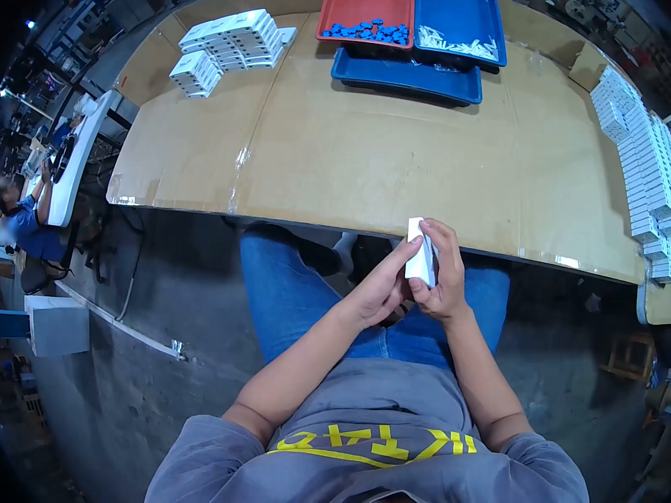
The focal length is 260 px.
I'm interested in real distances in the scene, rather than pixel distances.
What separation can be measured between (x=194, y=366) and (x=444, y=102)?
1.660 m

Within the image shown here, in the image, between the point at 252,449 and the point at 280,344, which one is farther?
the point at 280,344

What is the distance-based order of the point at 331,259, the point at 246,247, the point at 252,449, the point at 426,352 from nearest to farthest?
1. the point at 252,449
2. the point at 426,352
3. the point at 246,247
4. the point at 331,259

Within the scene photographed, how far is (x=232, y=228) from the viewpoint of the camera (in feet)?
3.954

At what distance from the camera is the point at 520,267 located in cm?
101.1

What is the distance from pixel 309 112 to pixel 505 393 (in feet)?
2.262

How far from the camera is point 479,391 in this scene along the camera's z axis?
1.079 ft

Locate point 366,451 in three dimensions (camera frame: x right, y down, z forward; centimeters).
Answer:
(2.8, 20.3, 20.3)

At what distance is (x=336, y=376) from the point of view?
38.6 cm

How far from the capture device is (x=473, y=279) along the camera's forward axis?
1.616 ft

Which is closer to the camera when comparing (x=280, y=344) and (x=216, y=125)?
(x=280, y=344)

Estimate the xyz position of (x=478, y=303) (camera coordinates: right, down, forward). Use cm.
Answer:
(29.0, 10.6, 46.3)

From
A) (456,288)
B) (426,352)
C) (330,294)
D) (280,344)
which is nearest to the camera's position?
(456,288)

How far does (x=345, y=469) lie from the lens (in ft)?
0.597

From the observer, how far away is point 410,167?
18.95 inches

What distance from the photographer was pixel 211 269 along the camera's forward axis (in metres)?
1.236

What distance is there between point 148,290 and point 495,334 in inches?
69.80

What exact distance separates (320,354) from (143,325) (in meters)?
1.642

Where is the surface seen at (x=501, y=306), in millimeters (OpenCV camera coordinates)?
(371, 123, 485)

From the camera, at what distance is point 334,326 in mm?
340

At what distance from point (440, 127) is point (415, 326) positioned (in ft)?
1.419

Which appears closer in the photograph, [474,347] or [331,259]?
[474,347]

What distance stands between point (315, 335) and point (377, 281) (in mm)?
117
